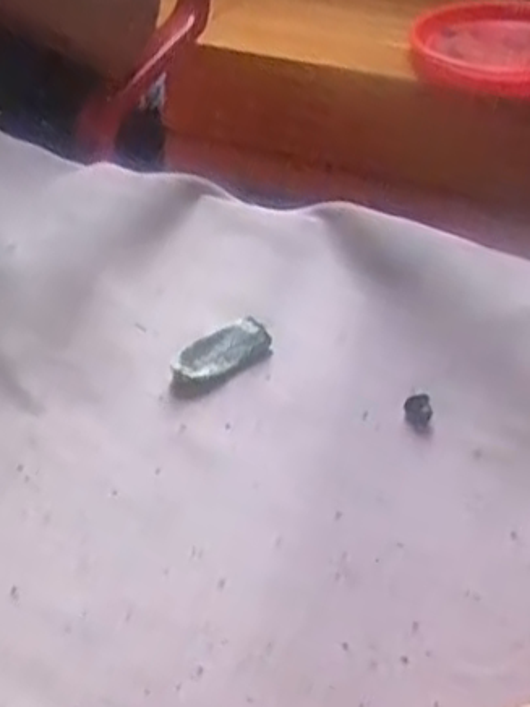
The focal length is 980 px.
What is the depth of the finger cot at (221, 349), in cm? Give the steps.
Edge pixels: (174, 378), (267, 330)
True size ≈ 5.5 cm
Apparent size = √((267 − 174)² + (378 − 330)²) = 105 px
Distance from the camera = focal length × true size / apparent size = 980 × 5.5 / 105 = 51.3 cm
